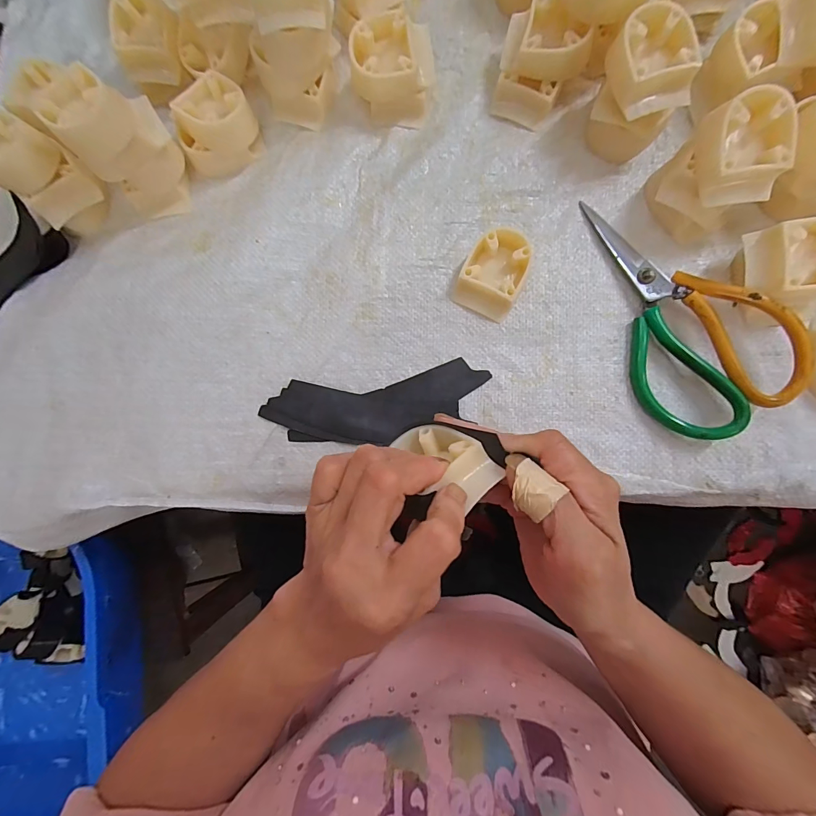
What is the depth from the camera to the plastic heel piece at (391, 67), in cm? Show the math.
Opposite edges: (399, 8), (399, 126)
Real size across the line of sight ≈ 9.1 cm
Size in the image = 126 − 8 = 118 px
Focal length ≈ 380 px
Depth = focal length × real size ÷ size in the image = 380 × 9.1 ÷ 118 = 29.3 cm
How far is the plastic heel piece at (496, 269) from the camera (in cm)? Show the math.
Opposite edges: (515, 230), (475, 313)
Real size across the line of sight ≈ 6.9 cm
Size in the image = √((515 − 475)² + (313 − 230)²) = 92 px
Depth = focal length × real size ÷ size in the image = 380 × 6.9 ÷ 92 = 28.5 cm
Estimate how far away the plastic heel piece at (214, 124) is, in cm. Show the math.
Opposite edges: (196, 79), (239, 171)
Real size across the line of sight ≈ 7.9 cm
Size in the image = √((239 − 196)² + (171 − 79)²) = 102 px
Depth = focal length × real size ÷ size in the image = 380 × 7.9 ÷ 102 = 29.4 cm
